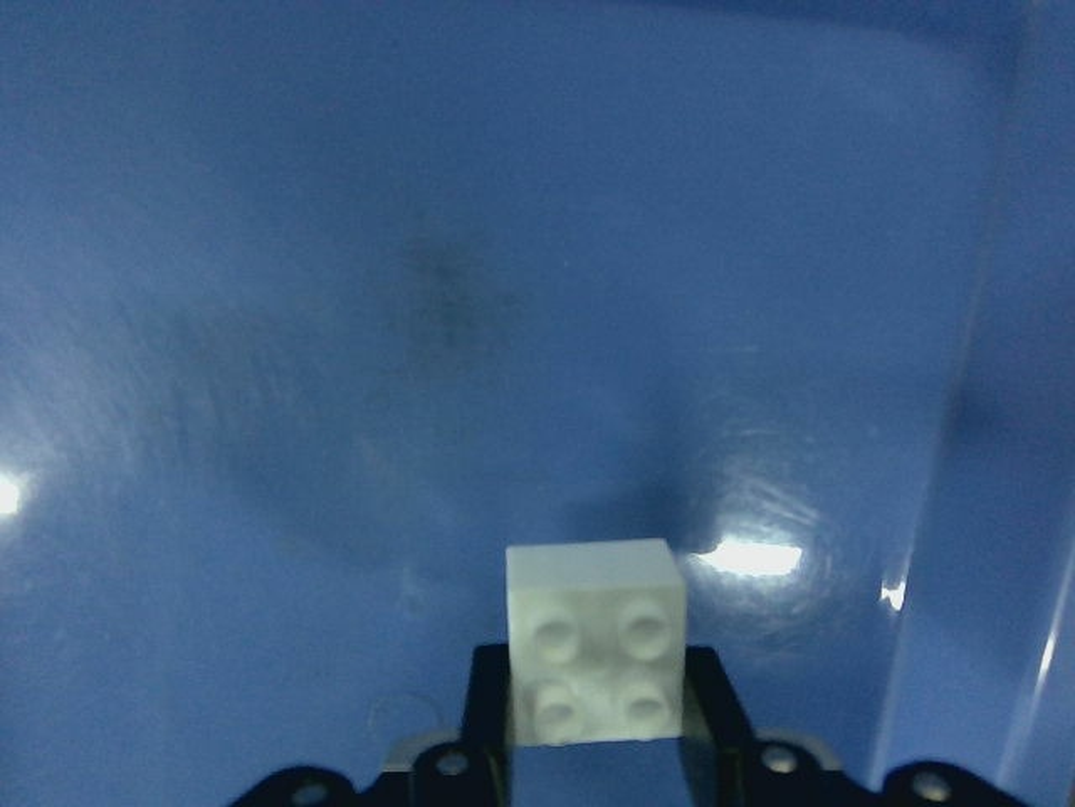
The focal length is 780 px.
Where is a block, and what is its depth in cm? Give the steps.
Location: (595, 609)
Opposite edges: (593, 544), (603, 740)
Size in pixels = √((603 − 593)² + (740 − 544)²) = 196 px
True size ≈ 3.7 cm
Distance = focal length × true size ÷ size in pixels = 780 × 3.7 ÷ 196 = 14.7 cm
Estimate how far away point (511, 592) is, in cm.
14.3
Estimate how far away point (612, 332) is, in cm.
15.5
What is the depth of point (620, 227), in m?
0.150
